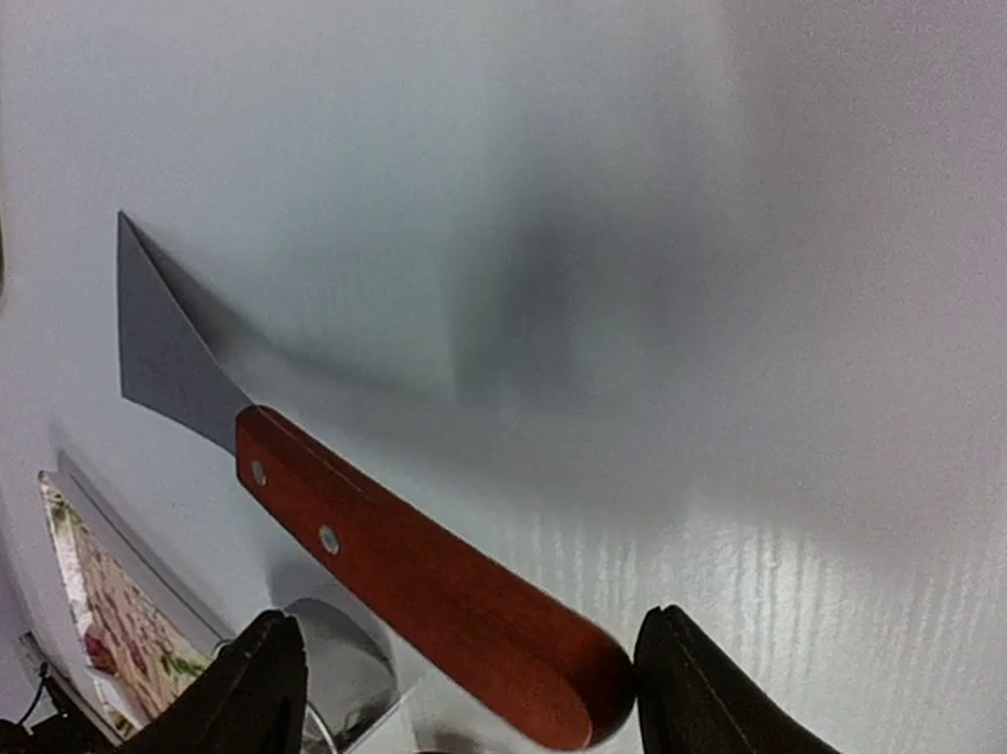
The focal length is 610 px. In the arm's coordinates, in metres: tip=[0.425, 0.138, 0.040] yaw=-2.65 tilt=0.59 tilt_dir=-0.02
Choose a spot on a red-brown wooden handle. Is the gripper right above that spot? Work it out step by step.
Red-brown wooden handle: pixel (525, 653)
Going straight down, the gripper lands at: (488, 636)
Offset right in the picture ≈ 0.009 m
Offset up in the picture ≈ 0.001 m
Picture right, in the arm's axes = (cos(yaw), sin(yaw)) = (cos(-2.65), sin(-2.65)) = (-0.882, -0.472)
Picture up, in the arm's axes = (-sin(yaw), cos(yaw)) = (0.472, -0.882)
Move = offset right × picture right + offset up × picture up = 0.009 × (-0.882, -0.472) + 0.001 × (0.472, -0.882) = (-0.007, -0.005) m
Target = tip + move = (0.425, 0.138) + (-0.007, -0.005) = (0.418, 0.133) m
Distance to move = √((-0.007)² + (-0.005)²) = 0.009 m
Lined up (within 0.02 m)? 0.009 < 0.02, so yes
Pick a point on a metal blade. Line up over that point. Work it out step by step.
Metal blade: pixel (174, 376)
Going straight down, the gripper lands at: (488, 636)
Offset right in the picture ≈ -0.163 m
Offset up in the picture ≈ 0.013 m
Picture right, in the arm's axes = (cos(yaw), sin(yaw)) = (cos(-2.65), sin(-2.65)) = (-0.882, -0.472)
Picture up, in the arm's axes = (-sin(yaw), cos(yaw)) = (0.472, -0.882)
Move = offset right × picture right + offset up × picture up = -0.163 × (-0.882, -0.472) + 0.013 × (0.472, -0.882) = (0.150, 0.065) m
Target = tip + move = (0.425, 0.138) + (0.150, 0.065) = (0.575, 0.203) m
Distance to move = √(0.150² + 0.065²) = 0.163 m
Already lined up (within 0.02 m)? 0.163 ≥ 0.02, so no
